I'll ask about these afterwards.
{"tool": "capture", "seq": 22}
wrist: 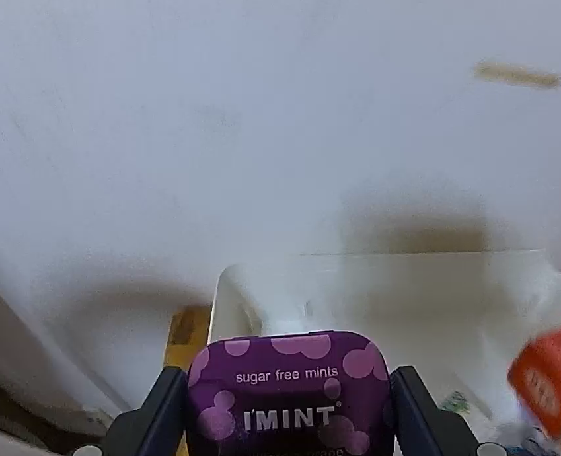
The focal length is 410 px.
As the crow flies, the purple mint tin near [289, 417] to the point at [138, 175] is 22.2 cm.
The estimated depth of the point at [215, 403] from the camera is 9.5 cm.
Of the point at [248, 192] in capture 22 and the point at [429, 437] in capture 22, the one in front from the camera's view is the point at [429, 437] in capture 22.
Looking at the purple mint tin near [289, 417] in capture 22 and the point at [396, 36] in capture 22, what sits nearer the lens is the purple mint tin near [289, 417] in capture 22.
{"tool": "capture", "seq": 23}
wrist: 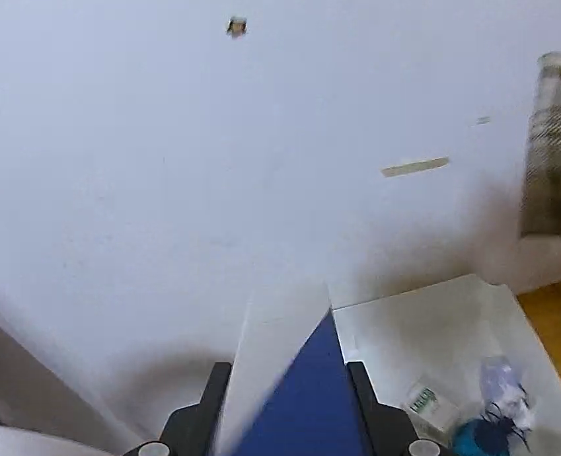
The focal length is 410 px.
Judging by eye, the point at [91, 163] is 34.6 cm from the camera.
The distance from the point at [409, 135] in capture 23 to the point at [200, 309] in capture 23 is 29.2 cm.
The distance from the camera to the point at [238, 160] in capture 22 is 28.5 cm.
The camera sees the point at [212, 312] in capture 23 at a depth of 45.6 cm.
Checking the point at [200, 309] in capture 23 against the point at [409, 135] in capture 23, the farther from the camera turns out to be the point at [200, 309] in capture 23.
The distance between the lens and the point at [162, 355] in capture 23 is 45.7 cm.
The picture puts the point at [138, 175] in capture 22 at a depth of 27.1 cm.
